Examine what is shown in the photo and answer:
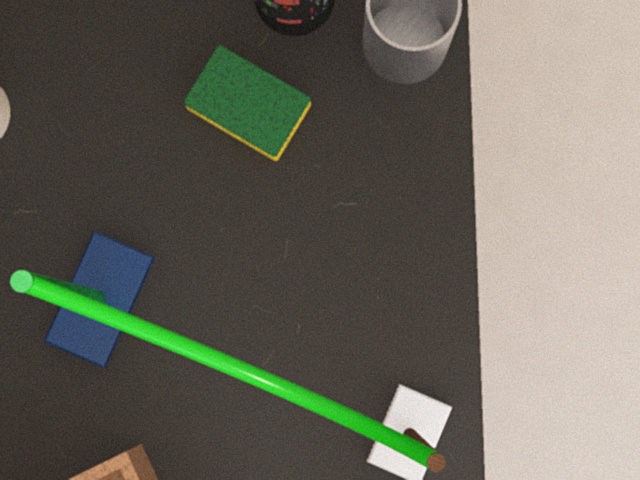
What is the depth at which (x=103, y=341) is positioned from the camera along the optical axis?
995mm

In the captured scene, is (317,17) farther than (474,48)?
No

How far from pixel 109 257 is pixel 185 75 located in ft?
0.60

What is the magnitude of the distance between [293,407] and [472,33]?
1142 mm

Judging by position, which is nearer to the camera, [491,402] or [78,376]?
[78,376]

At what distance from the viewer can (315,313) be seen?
1010mm

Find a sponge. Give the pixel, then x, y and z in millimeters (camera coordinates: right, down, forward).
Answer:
[247,102], at (-66, -125, 1005)

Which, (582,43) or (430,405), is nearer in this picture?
(430,405)

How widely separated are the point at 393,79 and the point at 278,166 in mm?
133

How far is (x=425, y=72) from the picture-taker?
1.00m

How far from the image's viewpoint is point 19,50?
103.8 centimetres

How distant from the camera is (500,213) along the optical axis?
1.94 metres

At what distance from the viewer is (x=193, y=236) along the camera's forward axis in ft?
3.34

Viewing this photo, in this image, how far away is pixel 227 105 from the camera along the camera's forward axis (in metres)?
1.00

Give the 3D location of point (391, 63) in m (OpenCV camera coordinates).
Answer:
(0.063, -0.154, 0.970)

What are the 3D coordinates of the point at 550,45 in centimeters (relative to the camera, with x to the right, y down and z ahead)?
(41.0, -34.6, 197.1)

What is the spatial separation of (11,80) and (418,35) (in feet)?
1.25

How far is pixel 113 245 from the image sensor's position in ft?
3.29
